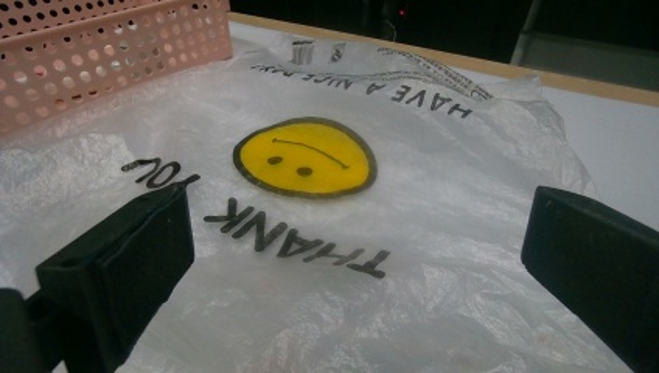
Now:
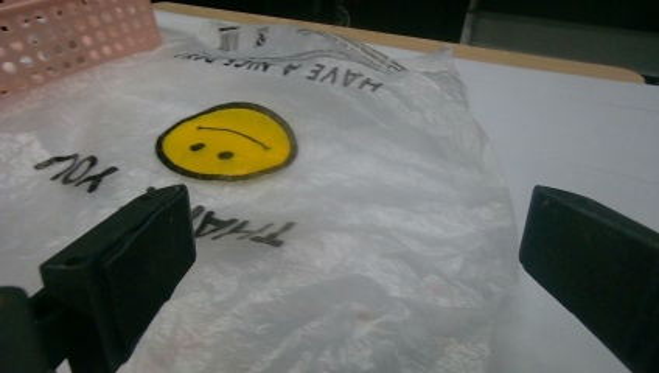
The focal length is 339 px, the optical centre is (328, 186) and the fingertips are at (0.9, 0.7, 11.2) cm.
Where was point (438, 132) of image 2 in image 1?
[534, 165]
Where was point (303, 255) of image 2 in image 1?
[406, 289]
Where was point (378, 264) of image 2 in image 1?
[482, 306]
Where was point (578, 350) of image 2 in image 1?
out of view
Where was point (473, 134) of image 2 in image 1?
[574, 171]
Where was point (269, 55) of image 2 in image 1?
[347, 72]
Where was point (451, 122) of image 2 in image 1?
[549, 156]
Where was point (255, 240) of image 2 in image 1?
[353, 267]
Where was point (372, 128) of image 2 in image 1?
[458, 155]
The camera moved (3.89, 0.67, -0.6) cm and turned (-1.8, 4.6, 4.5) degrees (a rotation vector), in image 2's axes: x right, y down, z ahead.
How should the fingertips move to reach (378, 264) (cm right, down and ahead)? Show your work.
Same point in image 1: (482, 306)
Lens distortion: small
Corrected for the turn = (482, 306) rotated by (1.8, -4.6, -4.5) degrees = (457, 280)
Parallax in x = 457 - 378 = 79 px
Pixels from centre = 457 - 328 = 129 px
Depth = (focal length * move right - pixels from centre * move ahead) / parallax = (339 * 3.89 - 129 * (-0.6)) / 79 = (1318.71 - (-77.4)) / 79 = 1396.11 / 79 = 17.7 cm
Right of the camera = (x - centre x) * depth / focal length = (378 - 328) * 17.7 / 339 = 2.6 cm
Down from the camera = (y - centre y) * depth / focal length = (264 - 186) * 17.7 / 339 = 4.1 cm
From the fingertips = (right, down, depth) - fingertips = (2.6, 4.1, 17.7) - (0.9, 0.7, 11.2) = (1.7, 3.4, 6.5) cm
Between the fingers? no
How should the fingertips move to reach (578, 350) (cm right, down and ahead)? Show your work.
Same point in image 1: out of view, so can't triangulate
Depth by eye ≈ 13.9 cm
Right of the camera ≈ 10.4 cm
Down from the camera ≈ 6.8 cm
From the fingertips = (right, down, depth) - fingertips = (10.4, 6.8, 13.9) - (0.9, 0.7, 11.2) = (9.5, 6.1, 2.7) cm
Between the fingers? no
